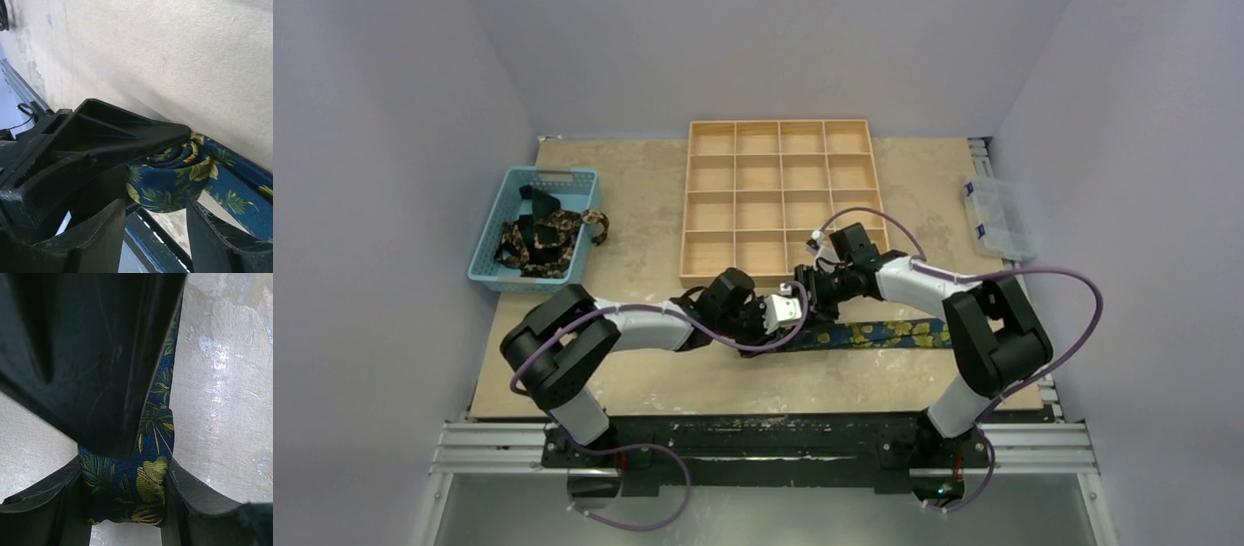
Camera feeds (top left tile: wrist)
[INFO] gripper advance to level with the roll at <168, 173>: 19 millimetres.
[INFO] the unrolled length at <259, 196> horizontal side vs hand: Right.
